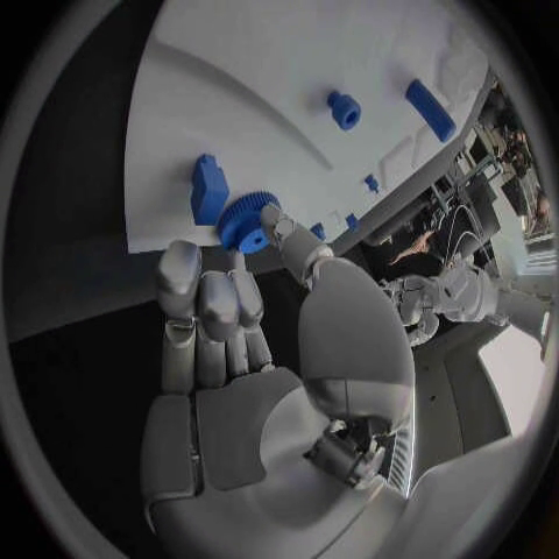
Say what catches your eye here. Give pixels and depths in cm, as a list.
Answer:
- blue block [207,188]: 6.2 cm
- gear [246,220]: 12.0 cm

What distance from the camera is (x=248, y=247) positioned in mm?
137

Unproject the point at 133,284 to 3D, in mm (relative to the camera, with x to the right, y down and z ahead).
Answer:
(-159, 4, 134)

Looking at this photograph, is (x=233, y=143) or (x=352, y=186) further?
(x=352, y=186)

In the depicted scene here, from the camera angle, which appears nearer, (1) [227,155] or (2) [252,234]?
(1) [227,155]

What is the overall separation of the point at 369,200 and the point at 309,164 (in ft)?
0.698

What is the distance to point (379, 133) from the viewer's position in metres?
0.104

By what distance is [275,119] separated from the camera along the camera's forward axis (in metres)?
0.072

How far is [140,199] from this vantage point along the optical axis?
0.067m

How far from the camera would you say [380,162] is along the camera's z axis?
0.149 m

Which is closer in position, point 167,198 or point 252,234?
point 167,198

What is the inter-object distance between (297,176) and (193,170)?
0.275 feet

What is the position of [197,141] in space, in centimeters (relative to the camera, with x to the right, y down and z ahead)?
(-4.0, -5.7, 6.3)

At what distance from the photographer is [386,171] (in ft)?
0.530

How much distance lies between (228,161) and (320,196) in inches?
4.68

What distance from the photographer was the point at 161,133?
49 mm

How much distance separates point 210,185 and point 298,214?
0.136 meters

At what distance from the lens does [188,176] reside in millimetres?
76
